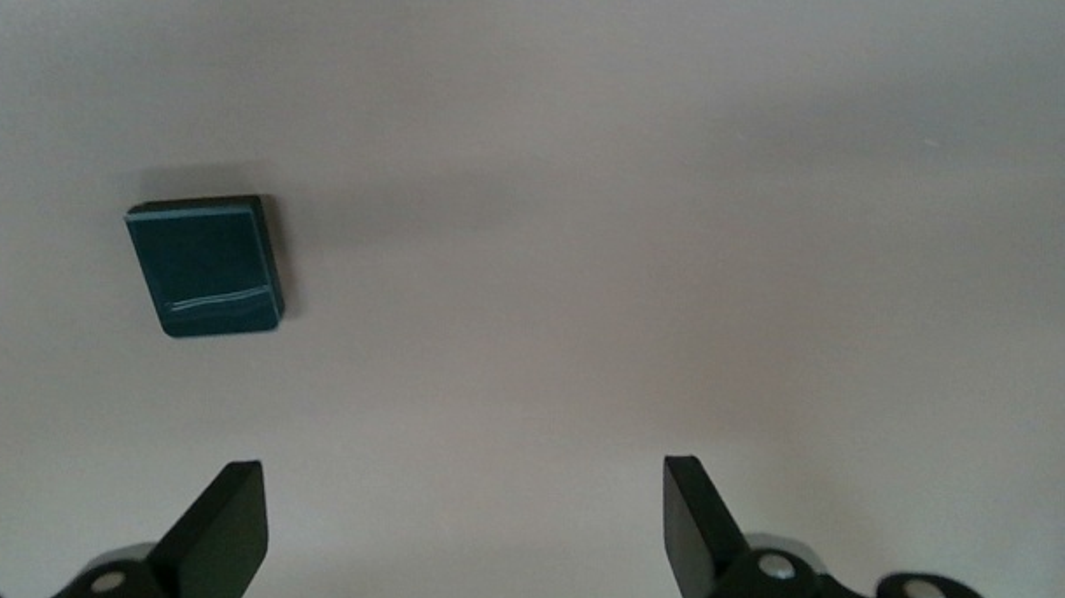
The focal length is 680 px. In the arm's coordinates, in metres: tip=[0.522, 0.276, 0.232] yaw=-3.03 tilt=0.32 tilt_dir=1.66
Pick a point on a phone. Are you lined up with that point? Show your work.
Phone: at (205, 264)
Going straight down, the gripper lands at: (488, 155)
Offset right in the picture ≈ -0.159 m
Offset up in the picture ≈ -0.056 m
Picture right, in the arm's axes = (cos(yaw), sin(yaw)) = (cos(-3.03), sin(-3.03)) = (-0.994, -0.111)
Picture up, in the arm's axes = (-sin(yaw), cos(yaw)) = (0.111, -0.994)
Move = offset right × picture right + offset up × picture up = -0.159 × (-0.994, -0.111) + (-0.056) × (0.111, -0.994) = (0.152, 0.073) m
Goal = tip + move = (0.522, 0.276) + (0.152, 0.073) = (0.674, 0.349) m
Distance to move = √(0.152² + 0.073²) = 0.169 m
Lined up (within 0.02 m)? 0.169 ≥ 0.02, so no
